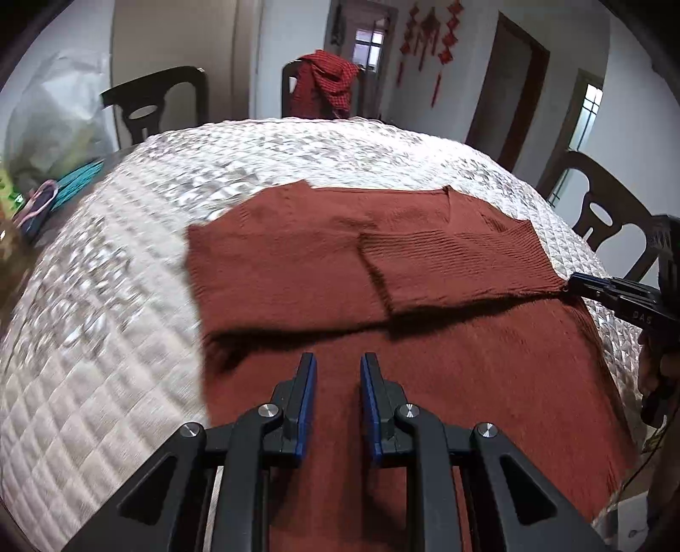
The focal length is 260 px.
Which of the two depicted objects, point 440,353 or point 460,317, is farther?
point 460,317

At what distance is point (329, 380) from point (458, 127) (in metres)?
2.631

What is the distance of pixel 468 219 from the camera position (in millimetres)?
269

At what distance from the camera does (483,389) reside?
135 millimetres

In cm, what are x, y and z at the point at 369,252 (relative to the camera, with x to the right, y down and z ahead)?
(2.4, -2.9, 18.7)

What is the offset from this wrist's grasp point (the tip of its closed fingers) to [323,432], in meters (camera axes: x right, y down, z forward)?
(-0.006, 0.032, -0.018)

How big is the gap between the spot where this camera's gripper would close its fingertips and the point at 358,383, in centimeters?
1.8

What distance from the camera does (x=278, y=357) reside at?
13.4 centimetres

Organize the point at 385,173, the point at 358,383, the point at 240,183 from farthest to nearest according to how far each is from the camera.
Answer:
1. the point at 385,173
2. the point at 240,183
3. the point at 358,383

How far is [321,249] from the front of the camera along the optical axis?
18.8cm

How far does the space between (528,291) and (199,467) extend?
260 millimetres

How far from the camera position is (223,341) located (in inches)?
4.87

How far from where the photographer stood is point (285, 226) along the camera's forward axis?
0.658 feet

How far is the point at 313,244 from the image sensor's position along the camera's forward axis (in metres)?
0.189

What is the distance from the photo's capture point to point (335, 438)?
0.111 m

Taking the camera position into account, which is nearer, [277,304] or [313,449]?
[313,449]

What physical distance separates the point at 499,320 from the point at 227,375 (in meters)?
0.190

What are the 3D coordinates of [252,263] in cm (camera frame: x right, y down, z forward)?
(-5.5, -1.9, 16.6)

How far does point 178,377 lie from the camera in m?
0.125

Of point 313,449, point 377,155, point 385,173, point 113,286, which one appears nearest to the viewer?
point 313,449

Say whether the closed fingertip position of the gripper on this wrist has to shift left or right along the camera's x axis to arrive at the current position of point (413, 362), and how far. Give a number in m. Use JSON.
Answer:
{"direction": "right", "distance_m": 0.045}

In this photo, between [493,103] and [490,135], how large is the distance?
41.0 centimetres

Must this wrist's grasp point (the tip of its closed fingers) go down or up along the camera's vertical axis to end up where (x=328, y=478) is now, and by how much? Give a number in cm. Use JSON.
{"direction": "down", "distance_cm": 5.1}

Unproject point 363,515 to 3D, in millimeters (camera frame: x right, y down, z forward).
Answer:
(12, 102, 87)

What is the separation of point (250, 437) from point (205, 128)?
2.003 feet

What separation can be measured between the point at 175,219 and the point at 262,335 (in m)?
0.176

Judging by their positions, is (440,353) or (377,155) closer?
(440,353)
